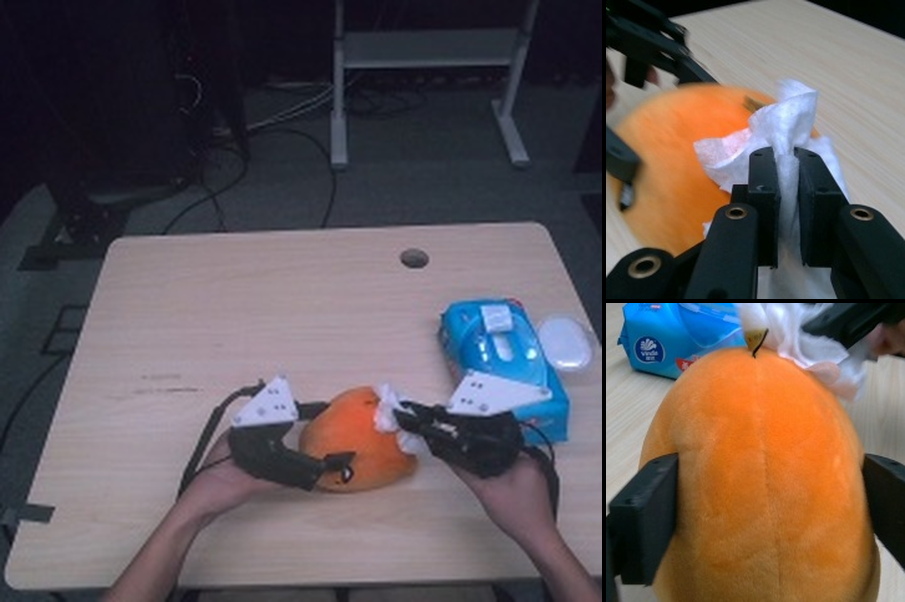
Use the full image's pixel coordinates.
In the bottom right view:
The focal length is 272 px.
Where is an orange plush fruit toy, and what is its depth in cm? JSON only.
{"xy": [763, 476], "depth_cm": 7.3}
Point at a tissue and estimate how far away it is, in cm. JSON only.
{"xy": [805, 340], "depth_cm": 12.0}
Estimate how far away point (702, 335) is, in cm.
26.4
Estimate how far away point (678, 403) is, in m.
0.09
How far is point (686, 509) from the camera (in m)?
0.08
